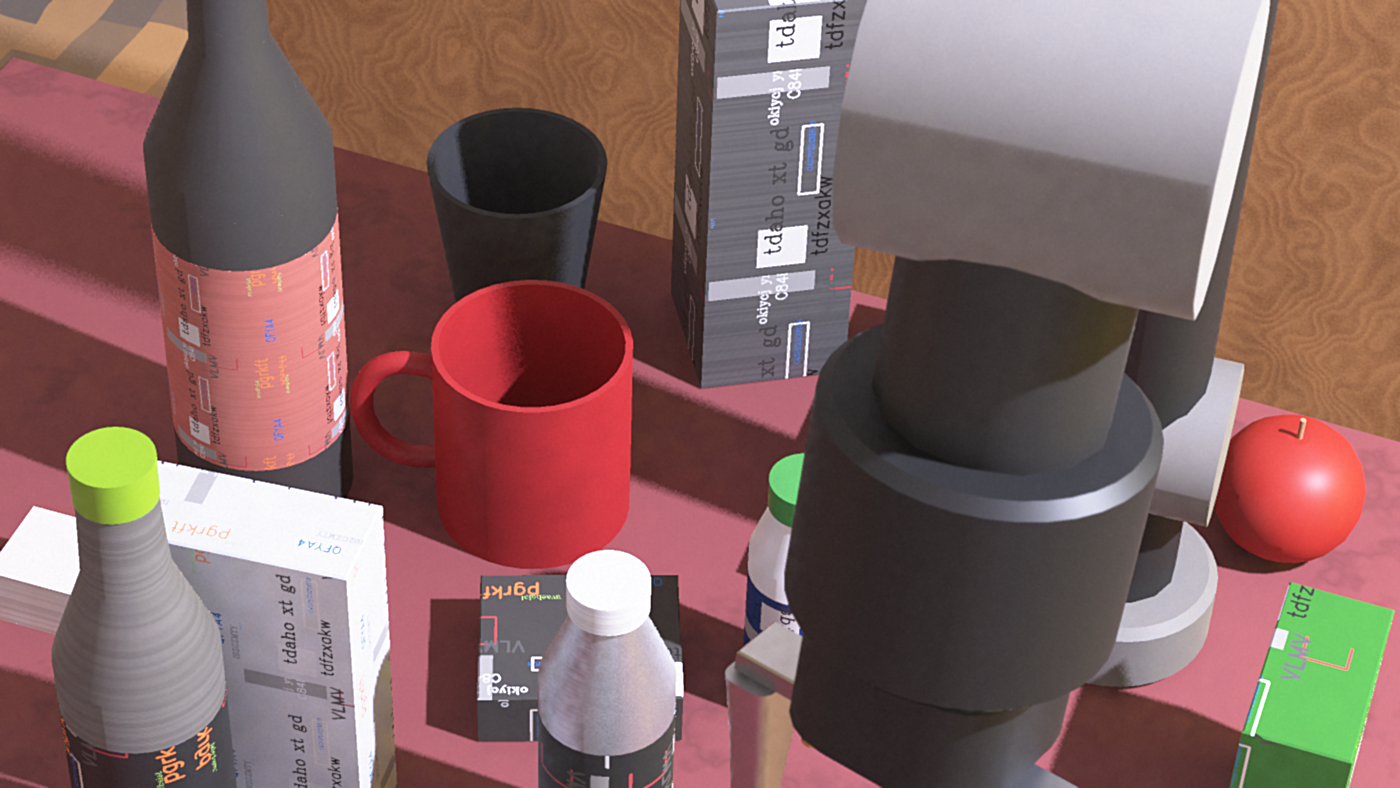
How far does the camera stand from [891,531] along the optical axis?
0.639m

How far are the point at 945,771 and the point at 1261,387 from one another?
1140 mm

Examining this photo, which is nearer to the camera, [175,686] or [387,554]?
[175,686]

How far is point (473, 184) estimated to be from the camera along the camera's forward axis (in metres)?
1.447

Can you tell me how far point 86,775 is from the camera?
3.680ft

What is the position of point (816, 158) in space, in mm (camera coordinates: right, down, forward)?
(51, -102, 1352)

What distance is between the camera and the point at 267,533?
3.691 ft

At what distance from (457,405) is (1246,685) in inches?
13.77

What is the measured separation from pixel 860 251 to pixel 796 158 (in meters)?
0.485

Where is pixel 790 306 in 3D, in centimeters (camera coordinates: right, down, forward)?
(4.1, -4.0, 140.6)

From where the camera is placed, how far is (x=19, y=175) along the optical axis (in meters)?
1.531

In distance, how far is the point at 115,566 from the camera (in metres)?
1.062

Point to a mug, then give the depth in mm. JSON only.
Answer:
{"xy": [521, 456], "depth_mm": 1295}

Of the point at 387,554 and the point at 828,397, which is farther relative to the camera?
the point at 387,554

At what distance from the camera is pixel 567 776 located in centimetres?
114.8

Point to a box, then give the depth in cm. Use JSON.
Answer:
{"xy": [1312, 692], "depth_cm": 116.5}

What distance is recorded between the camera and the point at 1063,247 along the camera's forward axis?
1.957 ft

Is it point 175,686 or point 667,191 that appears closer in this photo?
point 175,686

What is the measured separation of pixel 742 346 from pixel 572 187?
0.112m
